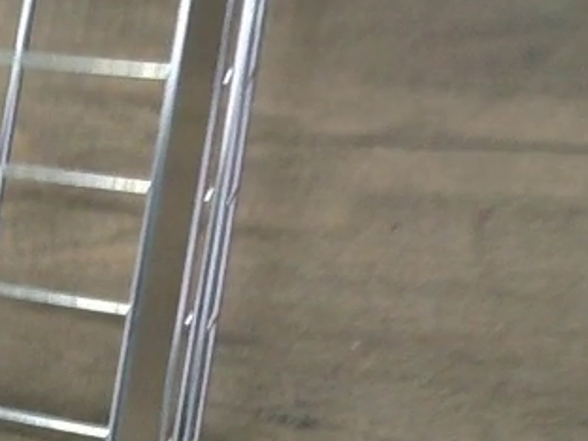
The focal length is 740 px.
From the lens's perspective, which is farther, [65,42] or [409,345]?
[65,42]

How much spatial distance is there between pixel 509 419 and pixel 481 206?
5.3 cm

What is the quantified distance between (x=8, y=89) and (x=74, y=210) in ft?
0.15

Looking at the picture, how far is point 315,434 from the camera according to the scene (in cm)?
18.9

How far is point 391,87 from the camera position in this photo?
0.650 feet

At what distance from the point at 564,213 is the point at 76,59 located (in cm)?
14.3

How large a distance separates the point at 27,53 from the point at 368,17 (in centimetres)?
10.3

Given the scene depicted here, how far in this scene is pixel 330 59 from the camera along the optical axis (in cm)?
20.2

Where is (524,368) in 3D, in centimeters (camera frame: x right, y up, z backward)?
(5.6, -3.6, -18.2)

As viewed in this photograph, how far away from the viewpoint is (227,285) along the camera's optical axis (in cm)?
19.9

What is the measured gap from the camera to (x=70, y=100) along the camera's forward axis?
0.22 metres

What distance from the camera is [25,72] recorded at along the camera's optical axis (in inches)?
8.67

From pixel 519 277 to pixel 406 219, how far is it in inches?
1.23

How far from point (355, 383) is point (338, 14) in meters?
0.10

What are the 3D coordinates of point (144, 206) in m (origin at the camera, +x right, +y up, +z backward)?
(-0.042, 0.004, -0.204)

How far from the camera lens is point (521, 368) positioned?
7.18 inches

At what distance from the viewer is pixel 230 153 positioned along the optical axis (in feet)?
0.65

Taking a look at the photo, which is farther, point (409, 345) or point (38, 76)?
point (38, 76)

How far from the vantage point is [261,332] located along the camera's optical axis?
0.642ft

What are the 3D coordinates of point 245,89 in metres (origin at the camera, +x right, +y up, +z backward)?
(-0.013, 0.036, -0.202)
